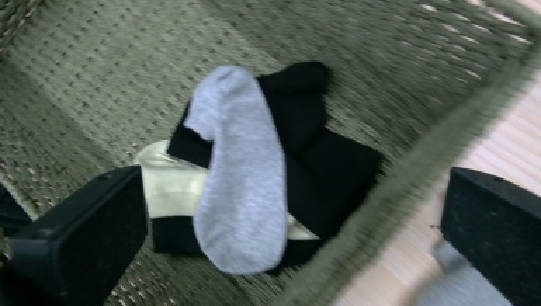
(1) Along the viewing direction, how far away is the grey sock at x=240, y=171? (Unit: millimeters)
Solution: Around 216 millimetres
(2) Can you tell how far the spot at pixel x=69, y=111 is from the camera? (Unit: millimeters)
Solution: Around 294 millimetres
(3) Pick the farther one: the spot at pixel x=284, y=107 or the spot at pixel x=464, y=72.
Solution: The spot at pixel x=284, y=107
